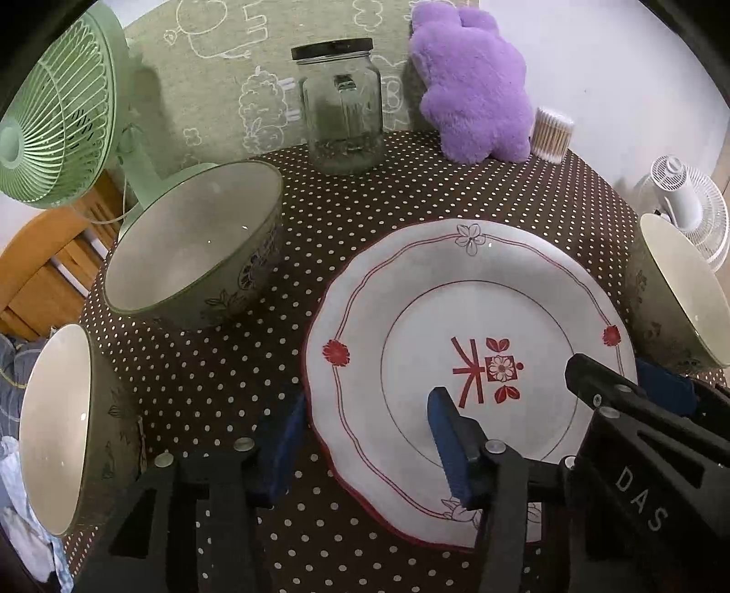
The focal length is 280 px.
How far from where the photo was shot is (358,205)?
0.223 meters

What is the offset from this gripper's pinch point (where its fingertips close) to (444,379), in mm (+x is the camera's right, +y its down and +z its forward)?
(39, -4, 4)

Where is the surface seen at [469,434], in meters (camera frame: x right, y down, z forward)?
(0.033, 0.038, 0.081)

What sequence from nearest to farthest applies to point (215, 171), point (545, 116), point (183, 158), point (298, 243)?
1. point (215, 171)
2. point (298, 243)
3. point (545, 116)
4. point (183, 158)

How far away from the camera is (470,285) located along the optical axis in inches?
6.34

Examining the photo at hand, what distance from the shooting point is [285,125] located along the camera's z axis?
29.2cm

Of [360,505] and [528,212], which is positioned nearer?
[360,505]

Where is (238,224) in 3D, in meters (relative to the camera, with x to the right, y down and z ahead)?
(-0.087, -0.063, 0.167)

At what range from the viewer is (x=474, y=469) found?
2.68 inches

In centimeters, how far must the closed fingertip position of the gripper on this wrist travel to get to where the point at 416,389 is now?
2.4

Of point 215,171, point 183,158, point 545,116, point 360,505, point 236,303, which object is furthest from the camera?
point 183,158

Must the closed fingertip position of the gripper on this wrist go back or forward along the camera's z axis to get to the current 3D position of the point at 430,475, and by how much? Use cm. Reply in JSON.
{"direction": "back", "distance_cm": 2.7}

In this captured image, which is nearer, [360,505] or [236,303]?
[360,505]

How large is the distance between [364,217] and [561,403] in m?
0.190

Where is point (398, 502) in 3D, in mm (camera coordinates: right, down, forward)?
(11, 67, 86)

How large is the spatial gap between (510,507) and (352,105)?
25.5 cm

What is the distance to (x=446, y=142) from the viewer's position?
0.802 ft

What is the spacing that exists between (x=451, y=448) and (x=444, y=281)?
0.337 feet

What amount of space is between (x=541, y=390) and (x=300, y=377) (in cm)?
13.1

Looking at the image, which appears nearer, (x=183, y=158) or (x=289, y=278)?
(x=289, y=278)

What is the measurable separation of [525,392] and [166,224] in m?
0.250

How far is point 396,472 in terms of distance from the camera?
9.7cm

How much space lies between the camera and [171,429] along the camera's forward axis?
0.431 feet

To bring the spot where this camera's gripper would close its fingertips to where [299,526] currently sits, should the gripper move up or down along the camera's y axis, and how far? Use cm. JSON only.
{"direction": "down", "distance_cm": 6.6}

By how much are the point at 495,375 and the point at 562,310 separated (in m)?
0.061

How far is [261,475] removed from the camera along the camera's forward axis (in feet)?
0.216

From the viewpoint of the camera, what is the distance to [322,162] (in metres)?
0.238
